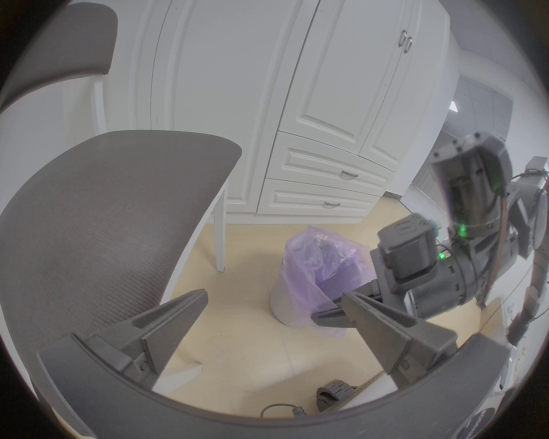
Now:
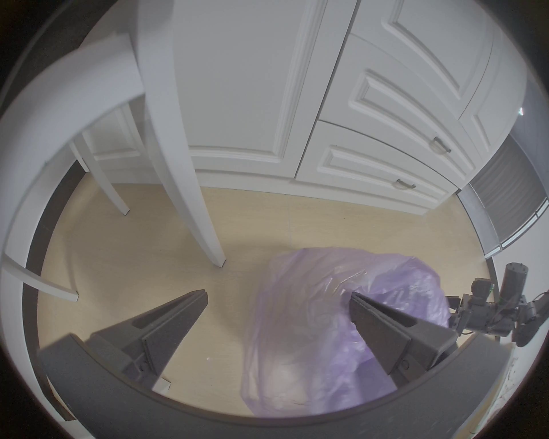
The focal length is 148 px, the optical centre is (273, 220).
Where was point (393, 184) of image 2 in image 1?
[323, 206]
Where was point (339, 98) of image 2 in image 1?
[275, 165]
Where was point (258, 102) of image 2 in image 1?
[232, 172]
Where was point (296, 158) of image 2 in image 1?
[255, 200]
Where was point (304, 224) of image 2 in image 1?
[266, 241]
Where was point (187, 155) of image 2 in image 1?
[217, 205]
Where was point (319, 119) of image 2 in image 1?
[266, 177]
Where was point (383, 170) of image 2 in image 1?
[312, 198]
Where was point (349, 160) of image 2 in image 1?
[288, 197]
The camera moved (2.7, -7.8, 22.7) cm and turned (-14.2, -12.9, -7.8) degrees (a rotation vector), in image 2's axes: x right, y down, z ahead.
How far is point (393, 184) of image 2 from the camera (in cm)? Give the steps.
Same point in image 1: (323, 206)
Lens distortion: too large to triangulate
Depth ~ 42.6 cm
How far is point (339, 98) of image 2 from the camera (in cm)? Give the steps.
Same point in image 1: (275, 165)
Lens distortion: too large to triangulate
Depth ~ 22.7 cm
